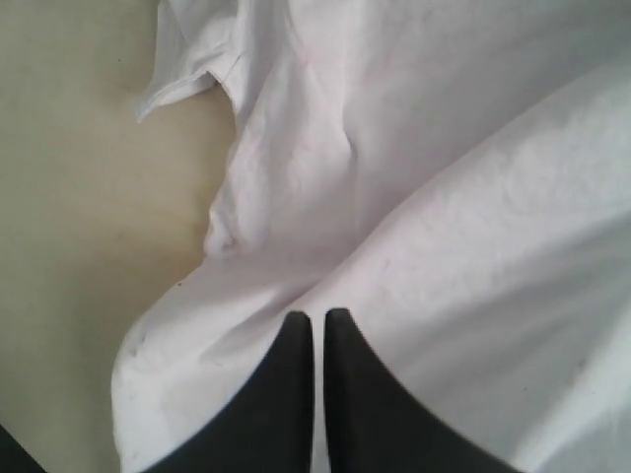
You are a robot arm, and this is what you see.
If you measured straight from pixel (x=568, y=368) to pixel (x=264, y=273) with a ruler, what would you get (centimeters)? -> 16.4 centimeters
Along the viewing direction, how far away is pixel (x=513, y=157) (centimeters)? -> 22.2 centimeters
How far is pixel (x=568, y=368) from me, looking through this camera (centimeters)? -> 21.7 centimeters
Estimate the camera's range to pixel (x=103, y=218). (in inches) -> 15.2 inches
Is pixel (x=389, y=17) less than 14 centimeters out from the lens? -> No
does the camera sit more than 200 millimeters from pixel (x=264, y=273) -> Yes
